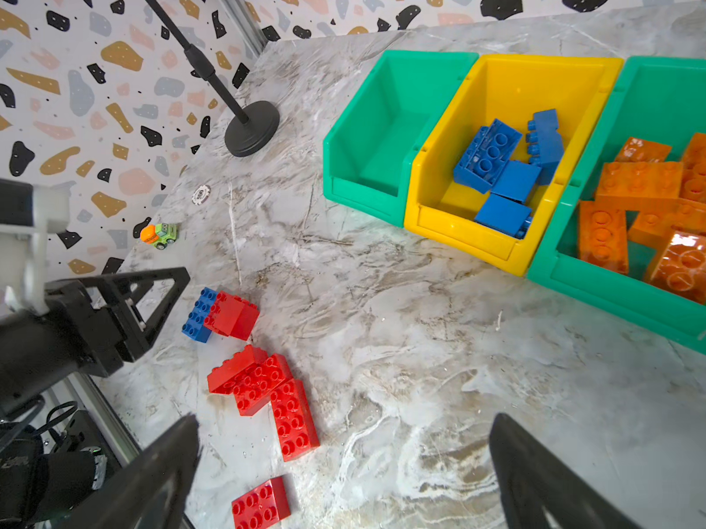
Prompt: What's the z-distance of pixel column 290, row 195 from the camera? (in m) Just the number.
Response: 0.45

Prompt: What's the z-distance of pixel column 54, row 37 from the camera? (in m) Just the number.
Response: 0.45

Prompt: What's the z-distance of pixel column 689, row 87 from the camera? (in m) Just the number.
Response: 0.23

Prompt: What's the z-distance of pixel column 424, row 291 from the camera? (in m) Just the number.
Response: 0.31

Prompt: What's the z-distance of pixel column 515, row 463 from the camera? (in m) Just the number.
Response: 0.08

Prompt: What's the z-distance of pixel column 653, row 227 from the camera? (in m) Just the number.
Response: 0.24

